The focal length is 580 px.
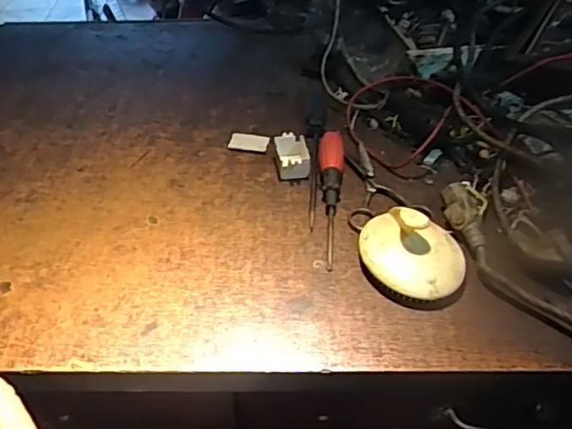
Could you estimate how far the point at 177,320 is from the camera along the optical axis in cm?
41.6

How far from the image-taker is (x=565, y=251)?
17.53 inches

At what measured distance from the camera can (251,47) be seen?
2.673 ft

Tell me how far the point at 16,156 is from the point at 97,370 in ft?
0.94

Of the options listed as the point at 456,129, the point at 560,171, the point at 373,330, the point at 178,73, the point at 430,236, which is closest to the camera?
the point at 373,330

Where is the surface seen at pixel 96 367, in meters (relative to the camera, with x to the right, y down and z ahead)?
(-0.126, 0.101, 0.382)

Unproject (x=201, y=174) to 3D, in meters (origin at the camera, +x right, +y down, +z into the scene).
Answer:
(-0.082, -0.039, 0.559)

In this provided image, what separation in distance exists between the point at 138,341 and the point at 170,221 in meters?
0.13

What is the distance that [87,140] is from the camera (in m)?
0.60

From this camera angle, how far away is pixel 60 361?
38.6cm

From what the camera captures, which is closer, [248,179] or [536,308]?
[536,308]

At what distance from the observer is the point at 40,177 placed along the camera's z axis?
545mm

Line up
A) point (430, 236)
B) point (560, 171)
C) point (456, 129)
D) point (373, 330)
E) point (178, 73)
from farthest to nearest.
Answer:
1. point (178, 73)
2. point (456, 129)
3. point (560, 171)
4. point (430, 236)
5. point (373, 330)

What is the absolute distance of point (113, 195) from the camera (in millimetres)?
527

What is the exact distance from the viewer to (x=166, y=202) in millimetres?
524

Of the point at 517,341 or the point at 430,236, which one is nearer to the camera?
the point at 517,341

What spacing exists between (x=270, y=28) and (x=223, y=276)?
0.52m

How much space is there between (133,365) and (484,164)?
1.250 feet

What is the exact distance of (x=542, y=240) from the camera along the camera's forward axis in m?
0.47

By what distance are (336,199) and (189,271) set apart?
0.15 m

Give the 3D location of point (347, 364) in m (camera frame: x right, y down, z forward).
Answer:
(0.041, 0.100, 0.391)

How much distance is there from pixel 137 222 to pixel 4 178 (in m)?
0.15
